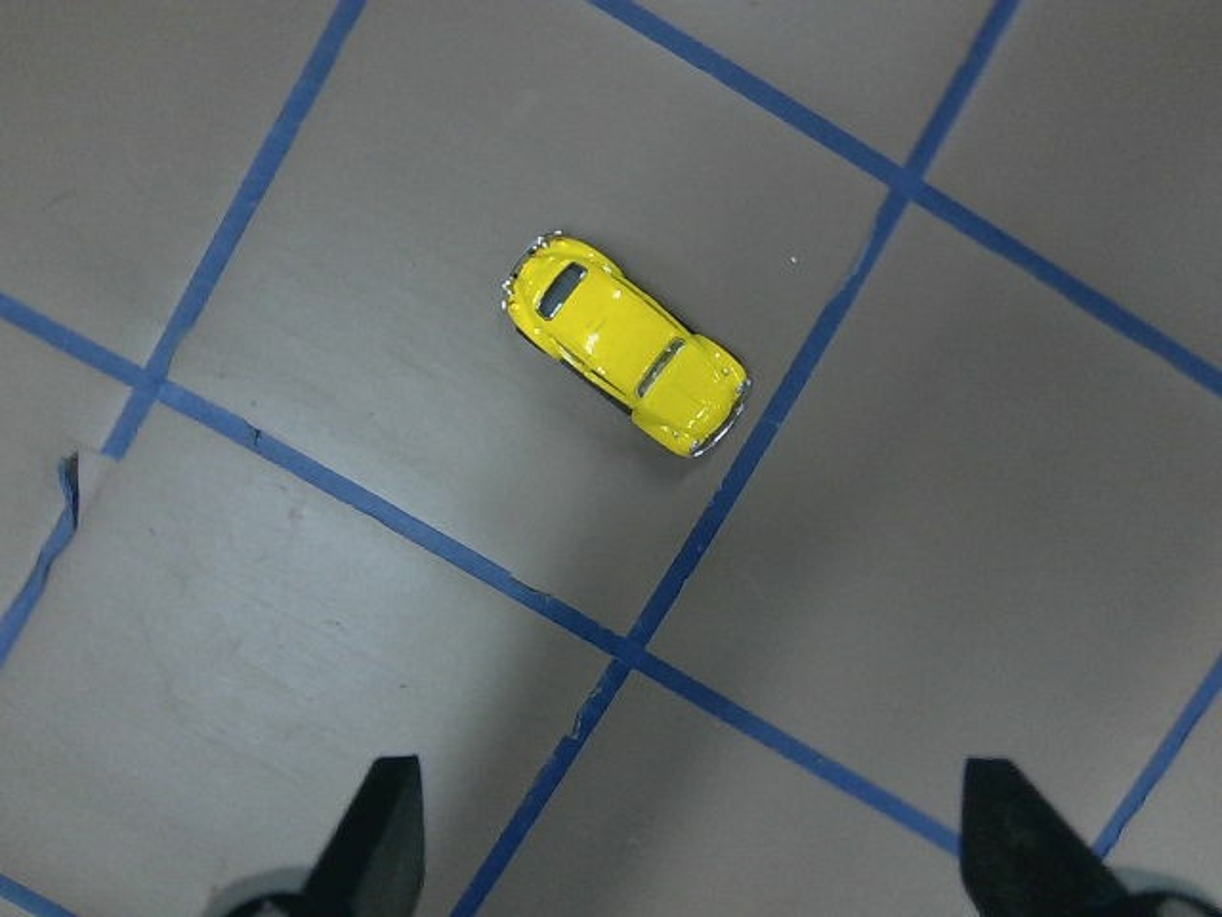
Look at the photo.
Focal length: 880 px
Input: Determine whether the car is wider than 2.5 centimeters. Answer yes or no.
Output: yes
